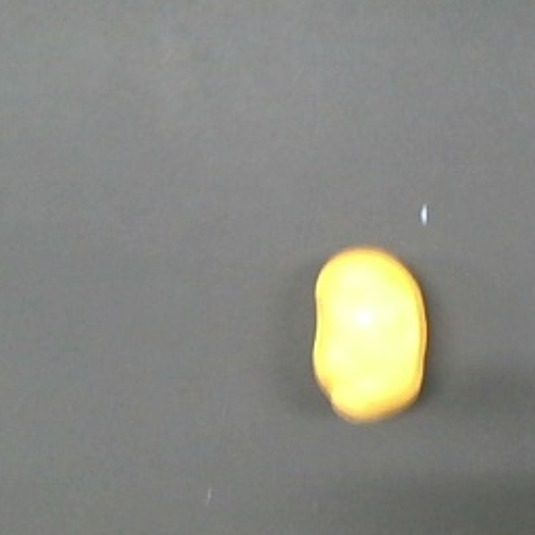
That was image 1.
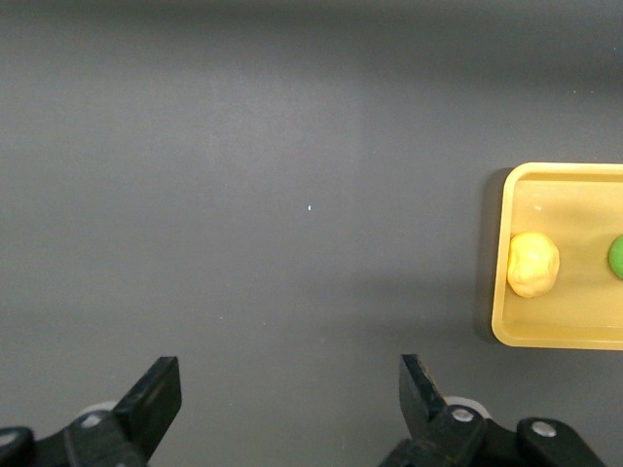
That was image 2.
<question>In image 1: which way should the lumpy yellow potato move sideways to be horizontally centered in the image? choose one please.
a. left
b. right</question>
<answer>a. left</answer>
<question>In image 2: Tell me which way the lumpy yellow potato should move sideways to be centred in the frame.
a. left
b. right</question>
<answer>a. left</answer>
